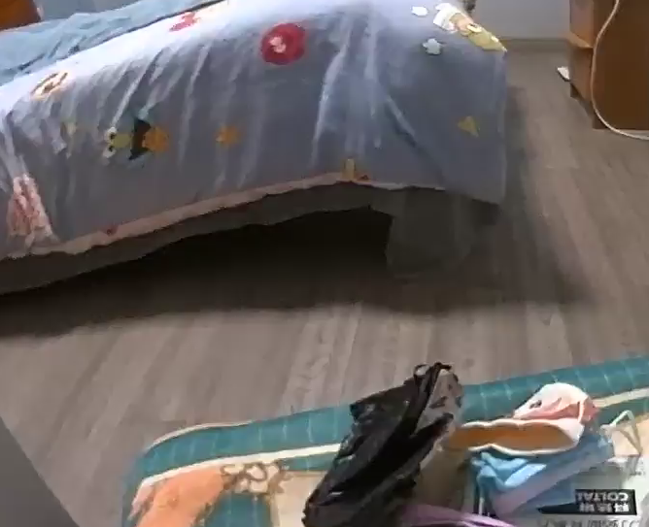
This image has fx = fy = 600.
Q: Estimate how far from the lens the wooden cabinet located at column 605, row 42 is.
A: 157.7 cm, roughly.
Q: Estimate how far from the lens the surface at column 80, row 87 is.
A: 108.9 cm, roughly.
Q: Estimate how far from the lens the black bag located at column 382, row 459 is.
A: 32.6 cm, roughly.
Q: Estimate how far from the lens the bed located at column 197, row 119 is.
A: 102.4 cm, roughly.
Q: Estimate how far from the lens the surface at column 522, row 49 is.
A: 309.4 cm, roughly.
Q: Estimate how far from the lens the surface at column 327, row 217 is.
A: 136.8 cm, roughly.
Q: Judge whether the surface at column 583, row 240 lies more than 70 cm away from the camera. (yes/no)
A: yes
